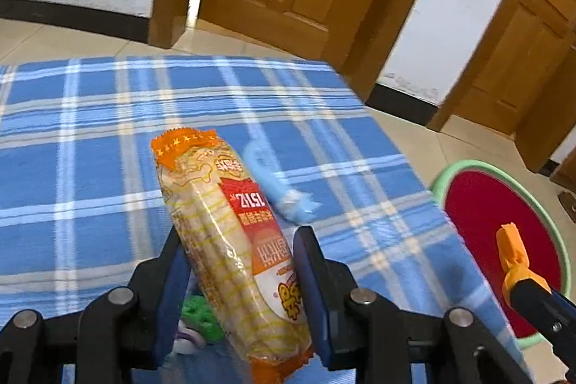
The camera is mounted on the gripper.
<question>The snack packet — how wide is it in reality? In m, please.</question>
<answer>0.031 metres</answer>
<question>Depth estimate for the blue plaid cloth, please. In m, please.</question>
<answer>0.175 metres</answer>
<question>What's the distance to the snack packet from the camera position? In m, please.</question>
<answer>0.095 metres</answer>
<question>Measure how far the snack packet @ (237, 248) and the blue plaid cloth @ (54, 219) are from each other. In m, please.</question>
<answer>0.140 metres</answer>
